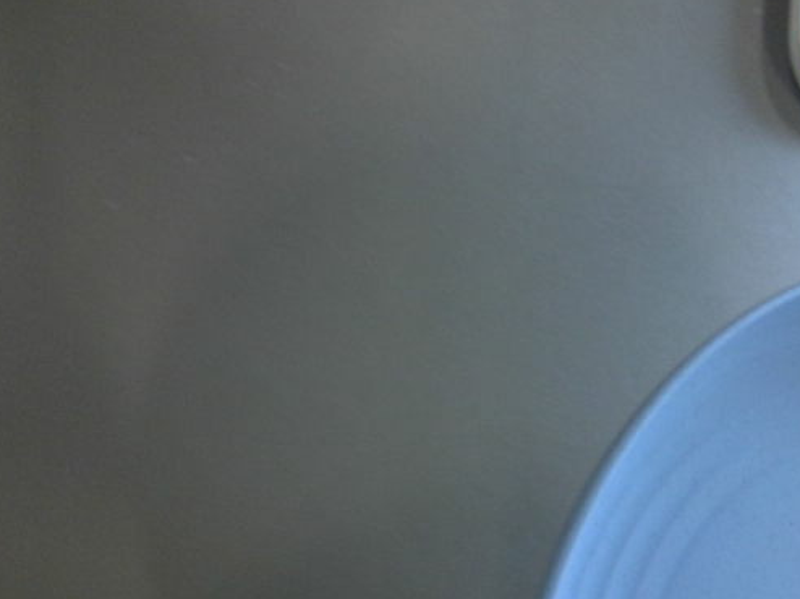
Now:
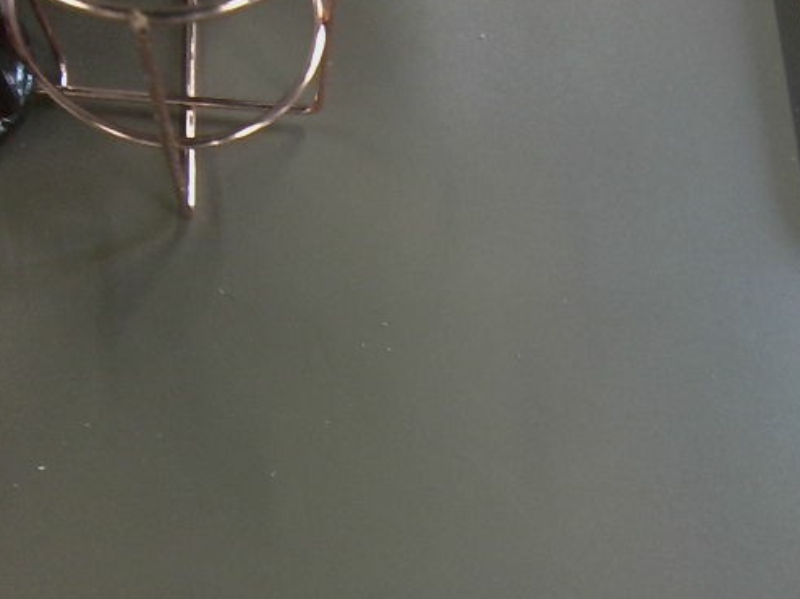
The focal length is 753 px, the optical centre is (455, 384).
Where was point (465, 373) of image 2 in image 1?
[382, 150]
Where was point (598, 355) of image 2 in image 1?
[531, 168]
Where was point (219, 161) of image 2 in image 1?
out of view
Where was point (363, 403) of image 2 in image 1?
[257, 155]
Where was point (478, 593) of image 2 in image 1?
[359, 396]
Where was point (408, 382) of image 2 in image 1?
[315, 145]
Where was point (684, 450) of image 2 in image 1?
[603, 291]
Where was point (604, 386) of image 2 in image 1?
[533, 203]
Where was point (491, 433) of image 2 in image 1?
[401, 224]
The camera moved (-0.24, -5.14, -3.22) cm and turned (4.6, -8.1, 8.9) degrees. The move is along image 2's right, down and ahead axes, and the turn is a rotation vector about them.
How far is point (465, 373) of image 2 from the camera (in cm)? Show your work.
In image 1: (382, 150)
Lens distortion: small
Corrected for the turn = (382, 150) rotated by (-4.6, 8.1, -8.9) degrees = (459, 221)
Disparity in y = 221 − 373 = -152 px
Pixels from centre = 221 − 384 = -163 px
Depth = (focal length × move down − pixels from centre × move ahead) ÷ disparity = (753 × (-5.14) − (-163) × (-3.22)) ÷ (-152) = (-3870.42 − 524.86) ÷ (-152) = -4395.28 ÷ (-152) = 28.9 cm
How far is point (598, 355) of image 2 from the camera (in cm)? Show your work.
In image 1: (531, 168)
Lens distortion: small
Corrected for the turn = (531, 168) rotated by (-4.6, 8.1, -8.9) degrees = (608, 211)
Disparity in y = 211 − 355 = -144 px
Pixels from centre = 211 − 384 = -173 px
Depth = (focal length × move down − pixels from centre × move ahead) ÷ disparity = (753 × (-5.14) − (-173) × (-3.22)) ÷ (-144) = (-3870.42 − 557.06) ÷ (-144) = -4427.48 ÷ (-144) = 30.7 cm
